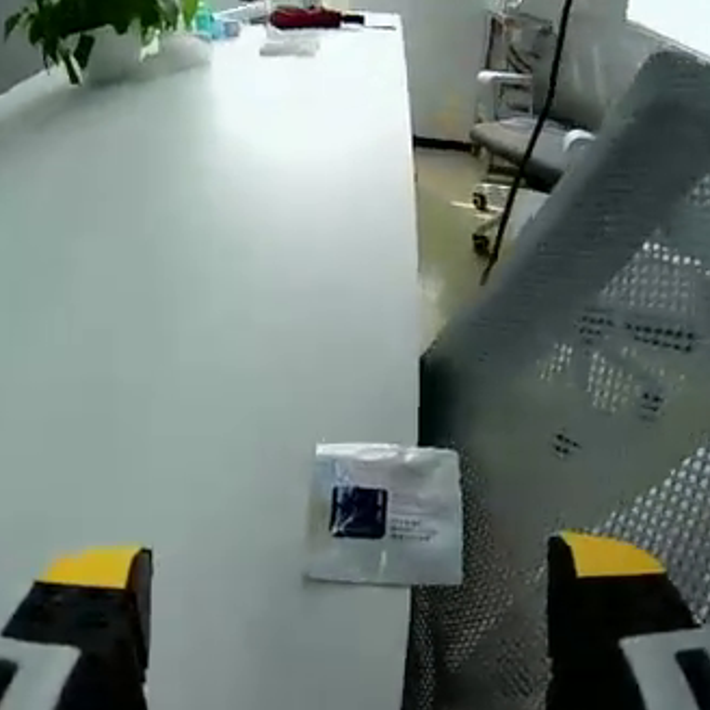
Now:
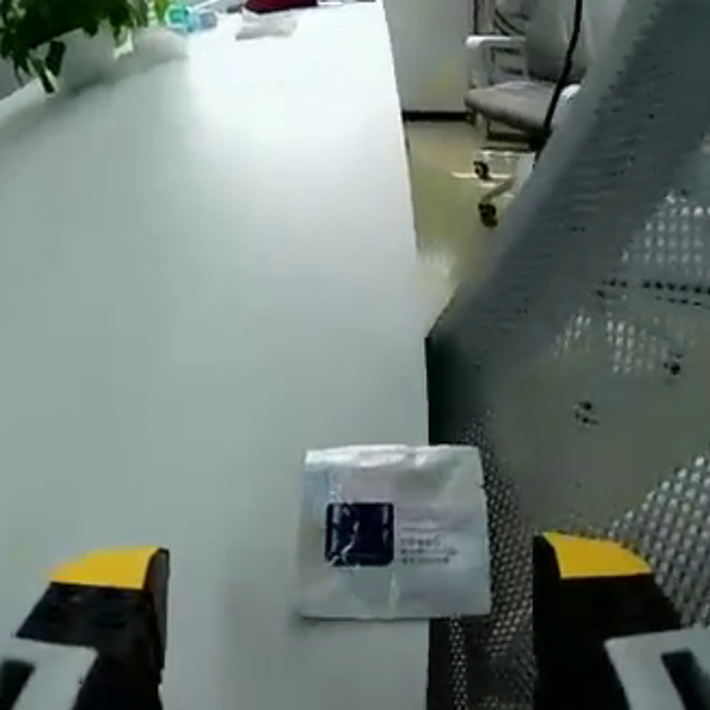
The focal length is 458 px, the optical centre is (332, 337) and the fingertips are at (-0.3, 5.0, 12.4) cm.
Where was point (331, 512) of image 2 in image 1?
[336, 493]
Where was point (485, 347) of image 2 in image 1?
[473, 369]
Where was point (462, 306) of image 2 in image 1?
[455, 333]
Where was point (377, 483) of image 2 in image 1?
[375, 473]
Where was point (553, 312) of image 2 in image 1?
[539, 344]
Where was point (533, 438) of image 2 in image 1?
[512, 448]
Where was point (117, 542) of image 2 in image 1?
[116, 536]
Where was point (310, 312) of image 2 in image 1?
[322, 325]
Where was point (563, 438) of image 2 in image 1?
[540, 452]
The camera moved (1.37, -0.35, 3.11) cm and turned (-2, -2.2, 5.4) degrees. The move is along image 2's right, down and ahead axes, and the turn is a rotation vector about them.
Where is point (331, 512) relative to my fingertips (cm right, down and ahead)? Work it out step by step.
Same point in image 1: (336, 493)
Lens distortion: small
Without the rotation = (336, 493) rotated by (2, 2.2, -5.4) degrees = (367, 474)
Shift in y = 474 - 512 = -38 px
Pixels from centre = 474 - 337 = 137 px
Depth = (focal length * move down - pixels from centre * move ahead) / shift = (458 * (-0.35) - 137 * 3.11) / (-38) = (-160.3 - 426.07) / (-38) = -586.37 / (-38) = 15.4 cm
Right of the camera ~ 0.0 cm
Down from the camera ~ 6.2 cm
From the fingertips = (right, down, depth) - fingertips = (0.0, 6.2, 15.4) - (-0.3, 5.0, 12.4) = (0.3, 1.2, 3.0) cm
Between the fingers? no
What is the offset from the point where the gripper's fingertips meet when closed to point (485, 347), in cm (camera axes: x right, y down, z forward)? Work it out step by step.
Same point in image 1: (473, 369)
Lens distortion: small
Without the rotation = (473, 369) rotated by (2, 2.2, -5.4) degrees = (494, 339)
Shift in x = 494 - 485 = 9 px, too small to triangulate
Estimated depth ~ 17.0 cm
Right of the camera ~ 5.9 cm
Down from the camera ~ 0.4 cm
From the fingertips = (right, down, depth) - fingertips = (5.9, 0.4, 17.0) - (-0.3, 5.0, 12.4) = (6.2, -4.6, 4.6) cm
Between the fingers? no
